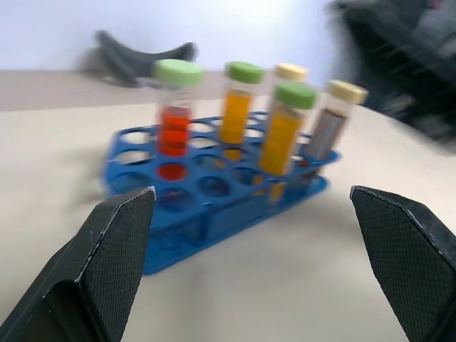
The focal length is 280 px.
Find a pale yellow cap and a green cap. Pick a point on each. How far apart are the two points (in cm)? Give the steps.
Pale yellow cap: pixel (347, 92), depth ≈ 25.3 cm
Green cap: pixel (176, 73), depth ≈ 20.7 cm
Offset in the image plane ≈ 14.5 cm
Depth offset = 25.3 - 20.7 = 4.6 cm
Total distance = √(offset in the image plane² + depth offset²) = √(14.5² + 4.6²) = 15.2 cm
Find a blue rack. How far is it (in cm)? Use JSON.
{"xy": [222, 197], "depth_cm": 20.8}
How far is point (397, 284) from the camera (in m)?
0.074
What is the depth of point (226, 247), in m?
0.226
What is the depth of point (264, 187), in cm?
23.1
